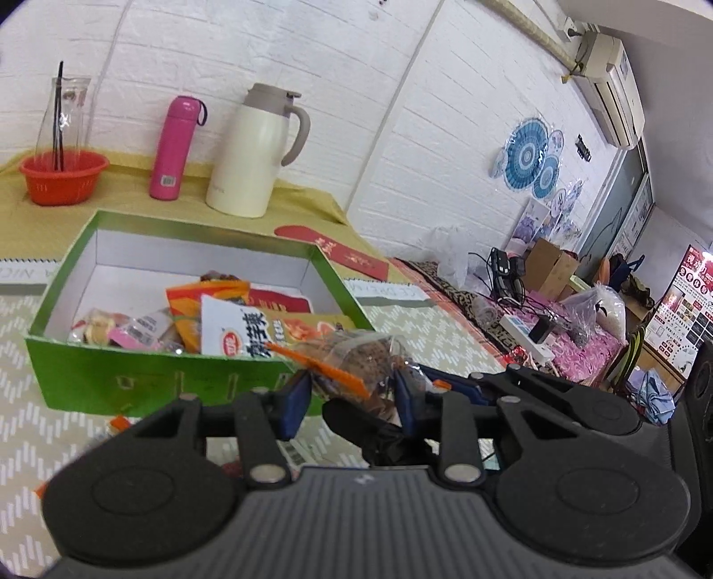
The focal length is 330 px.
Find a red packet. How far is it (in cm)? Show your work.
Pixel: (338, 252)
Opposite edges: (281, 226), (387, 274)
Apparent span = √((387 − 281)² + (274 − 226)²) = 116 px
Actual span ≈ 22.6 cm
Distance from the camera = focal length × actual span ÷ apparent span = 330 × 22.6 ÷ 116 = 64.3 cm
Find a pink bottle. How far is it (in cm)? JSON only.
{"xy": [184, 111], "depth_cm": 45.6}
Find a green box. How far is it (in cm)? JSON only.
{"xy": [122, 262], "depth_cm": 30.3}
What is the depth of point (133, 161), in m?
0.494
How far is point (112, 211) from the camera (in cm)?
26.9
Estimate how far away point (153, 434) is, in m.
0.072
